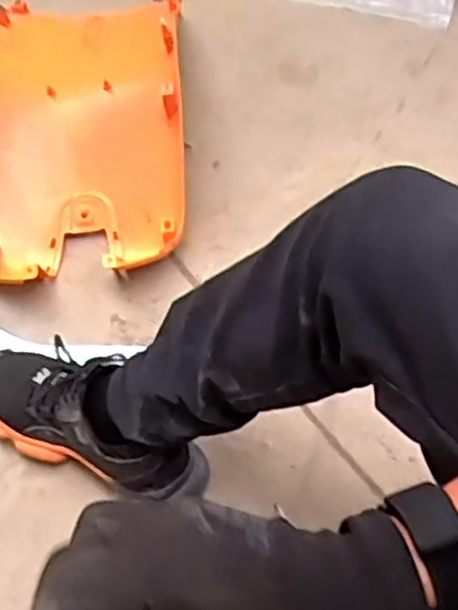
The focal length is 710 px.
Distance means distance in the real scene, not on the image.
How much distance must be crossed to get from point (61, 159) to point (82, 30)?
350 millimetres

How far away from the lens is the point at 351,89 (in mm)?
1127

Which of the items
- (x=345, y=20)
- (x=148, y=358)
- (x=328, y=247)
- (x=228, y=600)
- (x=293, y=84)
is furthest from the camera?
(x=345, y=20)

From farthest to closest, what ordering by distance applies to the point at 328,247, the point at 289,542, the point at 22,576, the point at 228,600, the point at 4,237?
the point at 4,237 → the point at 22,576 → the point at 328,247 → the point at 289,542 → the point at 228,600

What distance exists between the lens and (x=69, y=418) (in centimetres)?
71.1

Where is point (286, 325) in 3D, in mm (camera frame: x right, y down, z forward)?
(40, 13, 481)

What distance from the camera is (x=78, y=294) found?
923mm

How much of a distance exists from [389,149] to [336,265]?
555 millimetres

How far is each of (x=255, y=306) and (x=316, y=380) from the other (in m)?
0.069

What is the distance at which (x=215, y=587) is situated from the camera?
0.812 feet

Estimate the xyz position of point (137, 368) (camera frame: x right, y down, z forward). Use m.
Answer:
(-0.082, 0.057, 0.672)

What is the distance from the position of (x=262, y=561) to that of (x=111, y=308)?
2.208 feet

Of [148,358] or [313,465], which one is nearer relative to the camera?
[148,358]

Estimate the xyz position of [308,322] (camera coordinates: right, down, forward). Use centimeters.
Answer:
(5.3, 1.1, 46.5)

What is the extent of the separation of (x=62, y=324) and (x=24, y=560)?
0.921 feet

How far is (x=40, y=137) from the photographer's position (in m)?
0.992

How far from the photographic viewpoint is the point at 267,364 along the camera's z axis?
50.2cm

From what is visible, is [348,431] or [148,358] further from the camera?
[348,431]

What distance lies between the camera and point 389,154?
35.96 inches

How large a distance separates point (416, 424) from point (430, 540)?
0.155 metres

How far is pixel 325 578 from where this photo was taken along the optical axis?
25.7cm

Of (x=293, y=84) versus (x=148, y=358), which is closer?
(x=148, y=358)

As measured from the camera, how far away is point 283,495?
73.6 cm
